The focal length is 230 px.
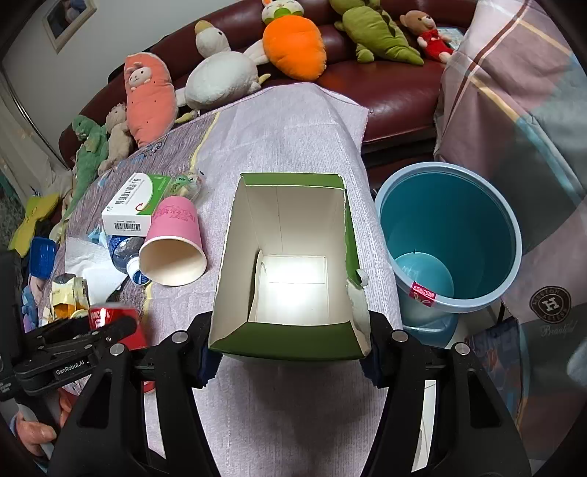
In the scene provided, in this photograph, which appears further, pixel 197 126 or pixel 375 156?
pixel 375 156

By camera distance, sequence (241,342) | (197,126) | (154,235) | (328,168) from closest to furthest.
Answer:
(241,342), (154,235), (328,168), (197,126)

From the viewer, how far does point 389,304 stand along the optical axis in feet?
0.537

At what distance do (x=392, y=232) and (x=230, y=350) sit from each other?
0.384 meters

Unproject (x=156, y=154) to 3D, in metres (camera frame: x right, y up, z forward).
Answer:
(-0.352, 0.216, 0.492)

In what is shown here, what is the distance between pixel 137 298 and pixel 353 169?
319mm

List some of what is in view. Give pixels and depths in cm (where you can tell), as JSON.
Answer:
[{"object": "pink paper cup", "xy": [172, 246], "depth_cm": 21.0}, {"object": "white medicine box", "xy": [132, 209], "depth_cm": 22.6}, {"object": "plaid blanket", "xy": [514, 92]}, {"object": "blue plastic bin", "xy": [451, 246], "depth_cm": 39.0}, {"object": "open green carton", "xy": [290, 268], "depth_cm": 18.1}]

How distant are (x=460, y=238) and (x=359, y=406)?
0.386 m

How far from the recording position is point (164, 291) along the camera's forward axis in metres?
0.229

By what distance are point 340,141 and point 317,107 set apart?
0.128 m

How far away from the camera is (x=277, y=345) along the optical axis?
78 mm

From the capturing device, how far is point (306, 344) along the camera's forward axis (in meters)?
0.079

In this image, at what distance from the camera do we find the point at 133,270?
8.58 inches

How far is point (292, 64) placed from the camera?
665 millimetres

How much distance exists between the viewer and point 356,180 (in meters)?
0.244

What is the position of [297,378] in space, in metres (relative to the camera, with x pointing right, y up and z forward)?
(0.006, -0.109, 0.148)

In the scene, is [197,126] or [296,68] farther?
[296,68]

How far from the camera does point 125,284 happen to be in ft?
0.839
